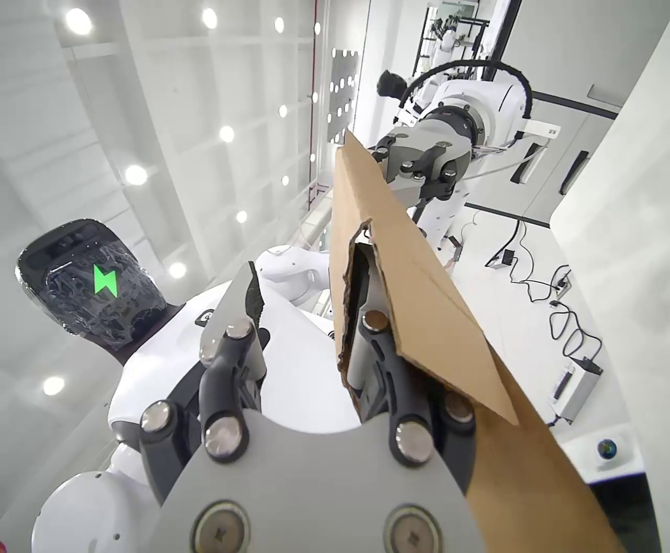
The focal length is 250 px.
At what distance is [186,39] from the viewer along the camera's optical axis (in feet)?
10.09

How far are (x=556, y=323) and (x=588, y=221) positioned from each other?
1.19 metres

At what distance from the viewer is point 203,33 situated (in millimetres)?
3224

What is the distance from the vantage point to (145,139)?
3.13 meters

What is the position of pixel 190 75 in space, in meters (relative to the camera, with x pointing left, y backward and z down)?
(1.808, -3.316, -2.732)

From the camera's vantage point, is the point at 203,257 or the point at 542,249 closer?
the point at 542,249

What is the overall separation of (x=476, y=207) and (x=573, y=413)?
38.85 inches

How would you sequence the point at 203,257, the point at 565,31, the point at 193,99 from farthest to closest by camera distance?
the point at 203,257 → the point at 193,99 → the point at 565,31

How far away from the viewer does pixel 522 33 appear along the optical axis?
0.53 meters

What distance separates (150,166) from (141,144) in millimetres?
282

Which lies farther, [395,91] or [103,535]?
[395,91]

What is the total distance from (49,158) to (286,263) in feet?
11.39

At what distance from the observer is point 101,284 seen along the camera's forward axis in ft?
1.29

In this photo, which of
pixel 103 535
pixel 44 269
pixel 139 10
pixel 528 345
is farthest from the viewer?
pixel 139 10

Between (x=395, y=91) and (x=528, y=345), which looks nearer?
(x=528, y=345)

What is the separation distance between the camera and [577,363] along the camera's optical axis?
3.351ft

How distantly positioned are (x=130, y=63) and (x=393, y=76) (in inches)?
116.97

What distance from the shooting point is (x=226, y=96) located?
390.0 centimetres

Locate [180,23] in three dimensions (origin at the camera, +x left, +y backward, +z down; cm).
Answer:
(179.3, -295.4, -319.8)

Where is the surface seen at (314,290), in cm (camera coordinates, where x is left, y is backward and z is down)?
(2.0, -56.3, 4.2)

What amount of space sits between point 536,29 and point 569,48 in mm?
90

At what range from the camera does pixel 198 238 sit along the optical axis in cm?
422.6

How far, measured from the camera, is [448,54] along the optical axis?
151.3 cm
